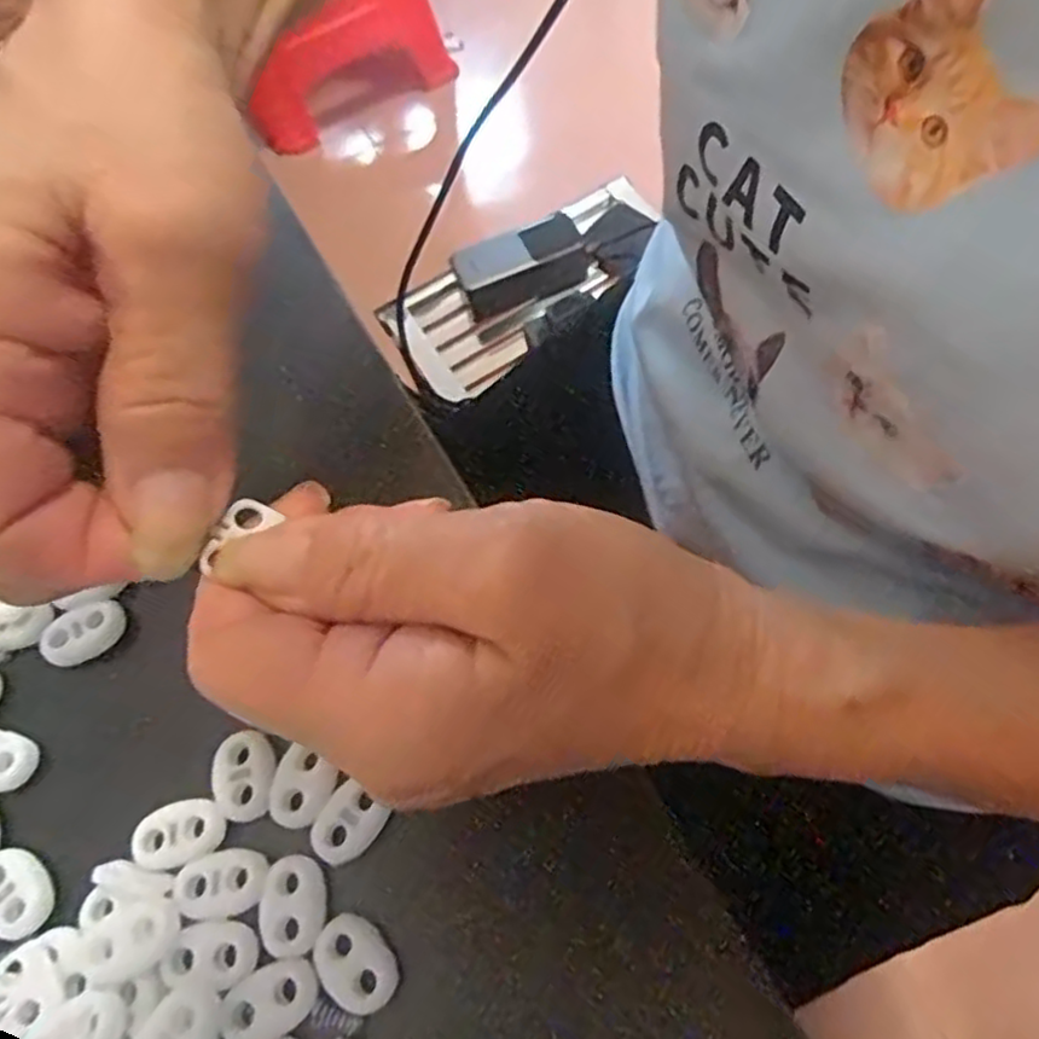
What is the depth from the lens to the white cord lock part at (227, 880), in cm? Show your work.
Opposite edges: (174, 883), (265, 883)
True span parallel to the image plane ≈ 2.2 cm
Span in pixels = 265 - 174 = 91 px
Focal length ≈ 790 px
Distance = focal length · true span / span in pixels = 790 · 2.2 / 91 = 19.1 cm
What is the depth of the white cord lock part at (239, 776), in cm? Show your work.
Opposite edges: (243, 729), (243, 823)
True span parallel to the image plane ≈ 2.4 cm
Span in pixels = 823 - 729 = 94 px
Distance = focal length · true span / span in pixels = 790 · 2.4 / 94 = 20.2 cm
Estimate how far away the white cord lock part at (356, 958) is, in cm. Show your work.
Opposite edges: (328, 922), (381, 1008)
True span parallel to the image plane ≈ 2.4 cm
Span in pixels = √((381 - 328)² + (1008 - 922)²) = 101 px
Distance = focal length · true span / span in pixels = 790 · 2.4 / 101 = 18.8 cm
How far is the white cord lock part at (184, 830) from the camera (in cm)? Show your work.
Opposite edges: (131, 858), (222, 814)
True span parallel to the image plane ≈ 2.6 cm
Span in pixels = √((222 - 131)² + (858 - 814)²) = 101 px
Distance = focal length · true span / span in pixels = 790 · 2.6 / 101 = 20.3 cm
